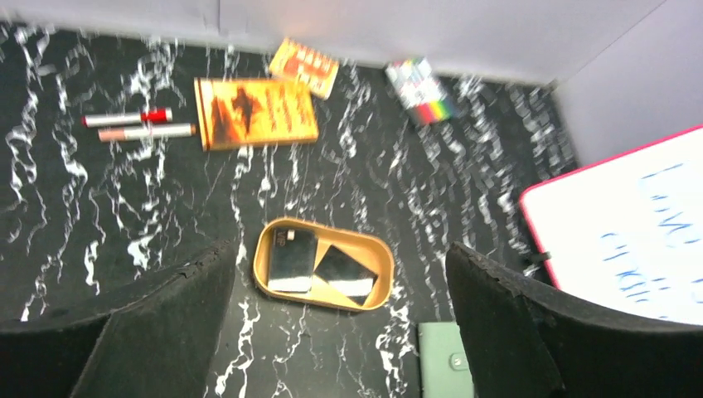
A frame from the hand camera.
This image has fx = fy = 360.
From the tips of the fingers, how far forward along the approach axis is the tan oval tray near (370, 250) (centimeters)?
20.6 centimeters
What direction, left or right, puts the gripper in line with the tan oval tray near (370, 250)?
right
